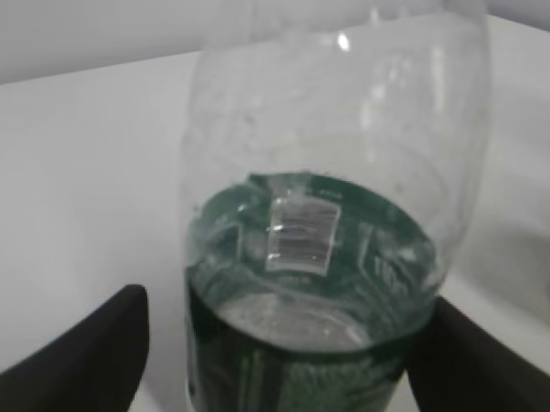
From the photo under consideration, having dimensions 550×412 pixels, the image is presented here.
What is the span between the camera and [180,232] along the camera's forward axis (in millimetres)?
220

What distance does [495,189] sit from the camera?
0.918ft

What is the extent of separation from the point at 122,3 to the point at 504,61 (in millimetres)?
403

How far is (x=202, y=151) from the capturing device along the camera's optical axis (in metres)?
0.28

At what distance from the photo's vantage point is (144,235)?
216mm

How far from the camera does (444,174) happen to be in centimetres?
29.0

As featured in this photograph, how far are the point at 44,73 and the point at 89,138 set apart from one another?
0.432ft

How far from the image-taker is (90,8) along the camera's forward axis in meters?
0.36

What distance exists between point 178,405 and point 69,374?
0.270 ft

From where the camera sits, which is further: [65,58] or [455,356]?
[65,58]

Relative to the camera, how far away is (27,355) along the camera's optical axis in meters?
0.16

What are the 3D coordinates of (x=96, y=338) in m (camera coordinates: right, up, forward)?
(-0.035, -0.026, 0.090)

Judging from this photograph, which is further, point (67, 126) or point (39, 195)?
point (67, 126)

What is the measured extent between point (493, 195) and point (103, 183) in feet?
0.75

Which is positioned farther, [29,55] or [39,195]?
[29,55]

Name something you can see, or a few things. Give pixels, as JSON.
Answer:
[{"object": "bottle", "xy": [319, 196]}]

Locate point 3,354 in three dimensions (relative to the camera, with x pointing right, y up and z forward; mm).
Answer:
(-95, -52, 160)

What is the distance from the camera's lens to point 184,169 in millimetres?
264
